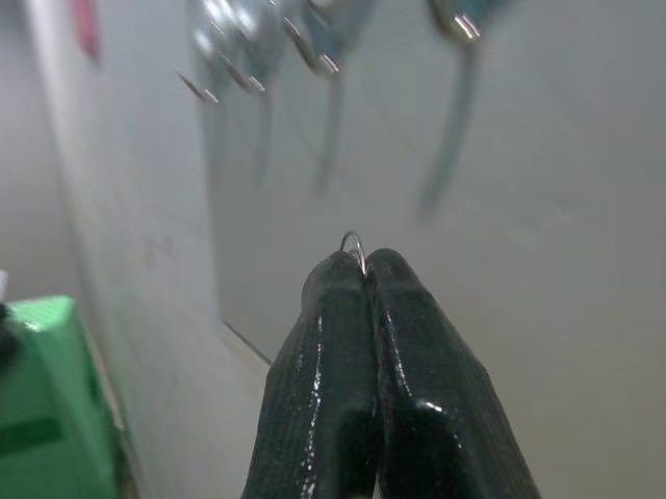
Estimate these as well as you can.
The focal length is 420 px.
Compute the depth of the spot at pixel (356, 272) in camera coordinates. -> About 86 mm
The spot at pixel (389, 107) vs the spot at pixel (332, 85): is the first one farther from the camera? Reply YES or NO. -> NO
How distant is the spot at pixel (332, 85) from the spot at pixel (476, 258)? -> About 84 mm
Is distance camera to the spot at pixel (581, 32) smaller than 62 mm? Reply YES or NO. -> NO
